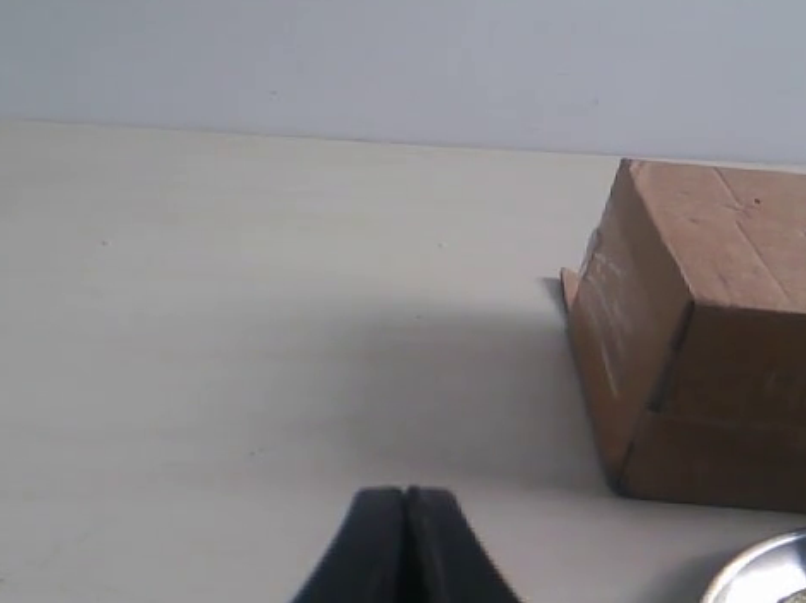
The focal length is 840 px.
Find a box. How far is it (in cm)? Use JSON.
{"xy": [762, 319], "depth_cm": 31.6}
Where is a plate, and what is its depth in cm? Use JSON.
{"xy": [793, 561], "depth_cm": 34.0}
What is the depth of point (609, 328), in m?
0.40
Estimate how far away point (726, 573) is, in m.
0.33
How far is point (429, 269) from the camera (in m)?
0.52
